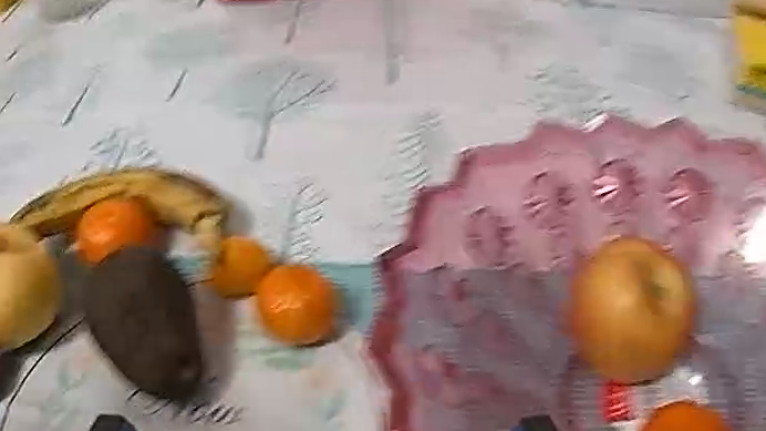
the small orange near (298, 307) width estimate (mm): 37
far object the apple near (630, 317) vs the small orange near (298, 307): small orange
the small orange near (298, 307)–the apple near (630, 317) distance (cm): 15.2
